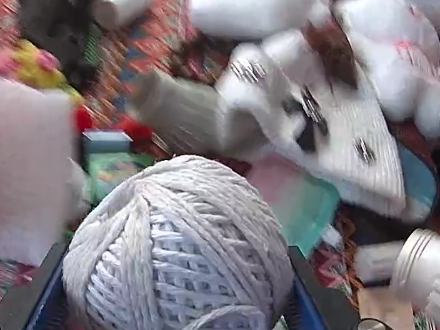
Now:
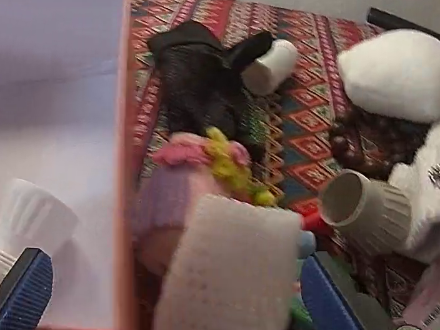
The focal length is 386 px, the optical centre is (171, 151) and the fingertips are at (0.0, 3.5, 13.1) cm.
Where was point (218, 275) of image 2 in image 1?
out of view
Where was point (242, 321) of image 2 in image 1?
[20, 187]
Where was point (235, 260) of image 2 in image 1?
[10, 132]
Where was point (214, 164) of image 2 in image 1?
[18, 68]
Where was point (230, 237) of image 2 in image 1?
[4, 112]
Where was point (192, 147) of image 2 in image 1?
[2, 57]
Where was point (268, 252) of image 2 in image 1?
[39, 125]
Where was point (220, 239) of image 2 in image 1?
out of view
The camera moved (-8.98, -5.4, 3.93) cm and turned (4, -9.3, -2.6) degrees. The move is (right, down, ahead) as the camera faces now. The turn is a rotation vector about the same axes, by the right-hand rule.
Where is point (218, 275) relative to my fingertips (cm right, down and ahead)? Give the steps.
Same point in image 1: out of view, so can't triangulate
Estimated depth ≈ 18.3 cm
Right of the camera ≈ 2.3 cm
Down from the camera ≈ 6.1 cm
Offset = (right, down, depth) − fingertips = (2.3, 6.1, 18.3) − (0.0, 3.5, 13.1) = (2.3, 2.6, 5.2) cm
Would closing now pinch that exact spot? no
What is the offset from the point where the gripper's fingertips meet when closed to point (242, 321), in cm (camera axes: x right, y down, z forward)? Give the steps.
Same point in image 1: (20, 187)
Lens distortion: too large to triangulate
Estimated depth ≈ 18.2 cm
Right of the camera ≈ 3.6 cm
Down from the camera ≈ 8.7 cm
Offset = (right, down, depth) − fingertips = (3.6, 8.7, 18.2) − (0.0, 3.5, 13.1) = (3.6, 5.2, 5.1) cm
Would closing now pinch that exact spot? no
